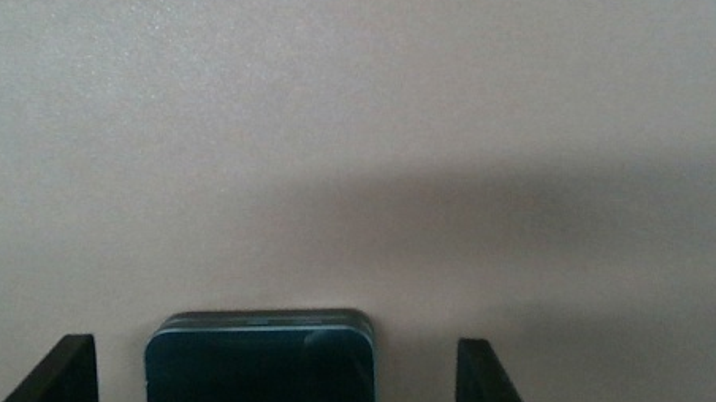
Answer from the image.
how far forward must the claw go to be level with the phone
Answer:
In the pointing direction, the distance still to close between the jaws and the phone is 2.2 cm.
to point at the phone how must the gripper move in left right and up down
Answer:
The end effector points straight at the phone after shifting 0.8 cm left and 2.5 cm down.
